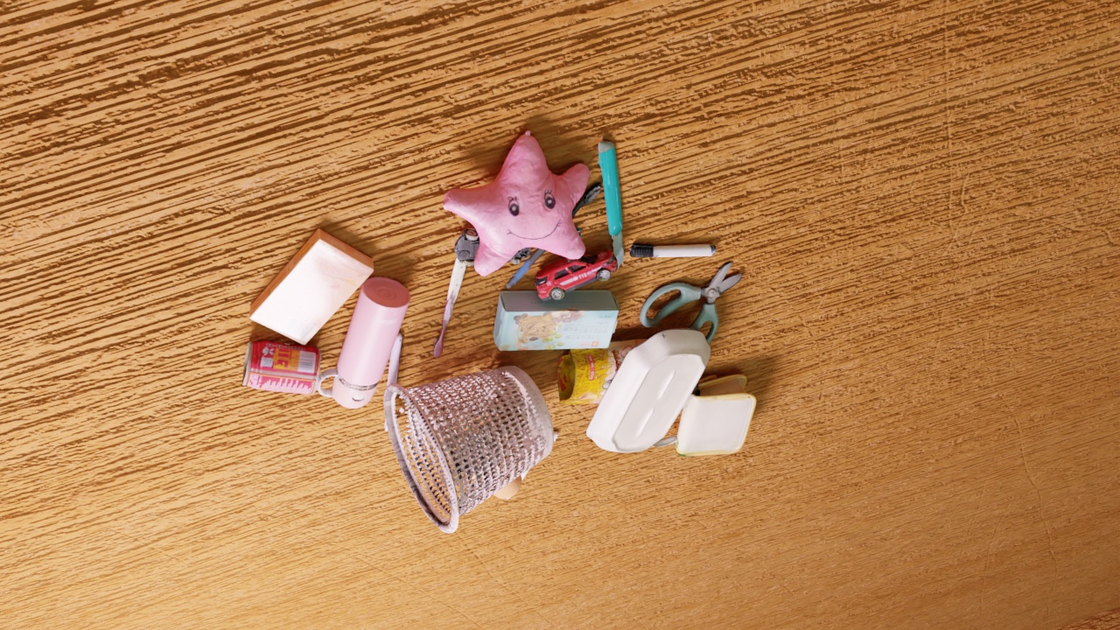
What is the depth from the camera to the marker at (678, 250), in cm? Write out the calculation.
Edge pixels: (629, 250), (716, 250)
Actual size across the line of sight: about 12.5 cm
Size in pixels = 716 - 629 = 87 px
Focal length: about 800 px
Depth = focal length * actual size / size in pixels = 800 * 12.5 / 87 = 114.9 cm
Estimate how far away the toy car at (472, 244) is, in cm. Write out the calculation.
Edge pixels: (455, 241), (520, 263)
Actual size across the line of sight: about 9.0 cm
Size in pixels = sqrt((520 - 455)^2 + (263 - 241)^2) = 69 px
Depth = focal length * actual size / size in pixels = 800 * 9.0 / 69 = 104.3 cm
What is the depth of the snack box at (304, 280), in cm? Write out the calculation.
Edge pixels: (349, 245), (274, 331)
Actual size across the line of sight: about 14.9 cm
Size in pixels = sqrt((349 - 274)^2 + (331 - 245)^2) = 114 px
Depth = focal length * actual size / size in pixels = 800 * 14.9 / 114 = 104.6 cm
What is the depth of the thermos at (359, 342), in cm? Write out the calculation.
Edge pixels: (396, 280), (338, 403)
Actual size across the line of sight: about 18.7 cm
Size in pixels = sqrt((396 - 338)^2 + (403 - 280)^2) = 136 px
Depth = focal length * actual size / size in pixels = 800 * 18.7 / 136 = 110.0 cm
